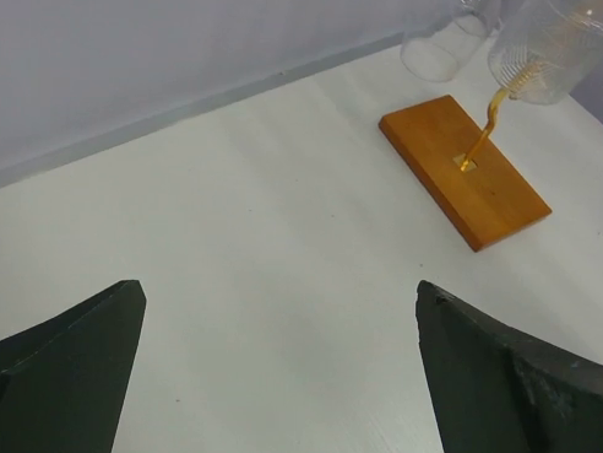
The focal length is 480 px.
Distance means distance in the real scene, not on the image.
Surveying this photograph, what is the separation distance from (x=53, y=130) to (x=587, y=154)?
712mm

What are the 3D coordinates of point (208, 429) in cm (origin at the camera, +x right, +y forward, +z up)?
(-8.3, 41.9, -18.1)

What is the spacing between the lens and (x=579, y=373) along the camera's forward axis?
8.1cm

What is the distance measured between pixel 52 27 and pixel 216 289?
298 millimetres

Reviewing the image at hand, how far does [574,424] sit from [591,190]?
2.283 ft

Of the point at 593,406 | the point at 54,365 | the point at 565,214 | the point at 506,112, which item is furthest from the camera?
the point at 506,112

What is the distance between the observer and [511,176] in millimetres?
623

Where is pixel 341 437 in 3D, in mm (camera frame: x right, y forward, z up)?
(36, 438, -194)

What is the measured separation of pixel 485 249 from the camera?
0.58 meters

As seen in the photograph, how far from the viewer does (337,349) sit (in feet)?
1.58

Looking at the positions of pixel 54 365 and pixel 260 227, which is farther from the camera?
pixel 260 227

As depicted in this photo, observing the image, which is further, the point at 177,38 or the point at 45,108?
the point at 177,38

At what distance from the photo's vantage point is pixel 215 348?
458 mm

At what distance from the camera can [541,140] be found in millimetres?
699

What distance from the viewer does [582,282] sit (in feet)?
1.91

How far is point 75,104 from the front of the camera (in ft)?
1.72

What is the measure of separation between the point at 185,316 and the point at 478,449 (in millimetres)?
399

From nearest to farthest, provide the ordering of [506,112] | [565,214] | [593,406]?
[593,406] → [565,214] → [506,112]

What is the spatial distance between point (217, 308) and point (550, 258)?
40.3 centimetres

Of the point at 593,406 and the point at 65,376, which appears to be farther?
the point at 65,376

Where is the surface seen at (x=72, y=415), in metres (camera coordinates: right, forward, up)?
(-0.049, 0.098, -0.040)

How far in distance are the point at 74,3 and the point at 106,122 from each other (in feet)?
0.53

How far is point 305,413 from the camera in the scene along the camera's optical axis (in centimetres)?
44.3
